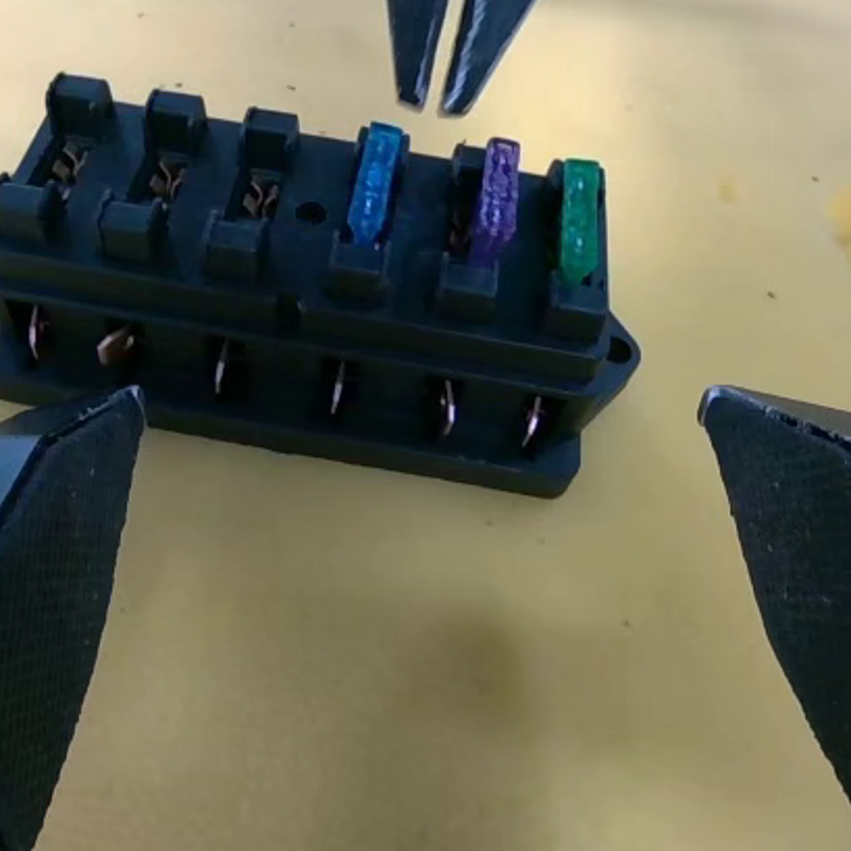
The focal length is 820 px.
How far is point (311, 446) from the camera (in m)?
0.129
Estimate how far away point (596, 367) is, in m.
0.114
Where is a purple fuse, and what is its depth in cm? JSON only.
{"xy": [496, 207], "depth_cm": 11.5}
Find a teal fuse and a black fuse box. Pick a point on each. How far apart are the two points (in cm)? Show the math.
Teal fuse: at (371, 200), depth ≈ 11.8 cm
Black fuse box: at (167, 248), depth ≈ 11.6 cm
Difference across the image ≈ 3.0 cm
Depth difference = 11.8 - 11.6 = 0.2 cm
Distance = sqrt(difference across the image^2 + depth difference^2) = sqrt(3.0^2 + 0.2^2) = 3.0 cm
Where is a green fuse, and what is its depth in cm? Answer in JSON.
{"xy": [579, 221], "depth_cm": 11.8}
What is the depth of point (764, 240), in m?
0.170
